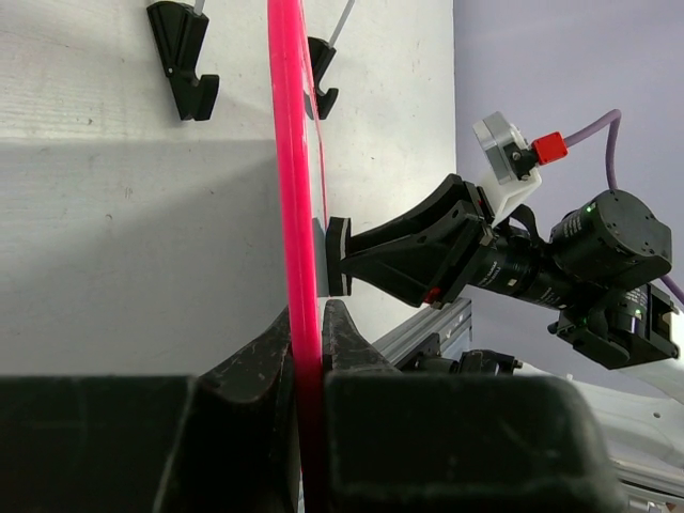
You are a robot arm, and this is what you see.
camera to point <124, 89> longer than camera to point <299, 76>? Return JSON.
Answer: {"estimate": true}
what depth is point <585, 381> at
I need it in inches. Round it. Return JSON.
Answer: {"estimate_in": 31}
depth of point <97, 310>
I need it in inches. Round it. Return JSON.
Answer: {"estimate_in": 10}
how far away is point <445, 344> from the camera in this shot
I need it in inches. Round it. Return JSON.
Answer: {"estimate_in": 30}
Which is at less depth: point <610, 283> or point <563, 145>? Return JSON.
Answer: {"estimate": "point <563, 145>"}
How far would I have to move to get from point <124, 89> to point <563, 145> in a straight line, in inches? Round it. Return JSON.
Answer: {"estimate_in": 11}
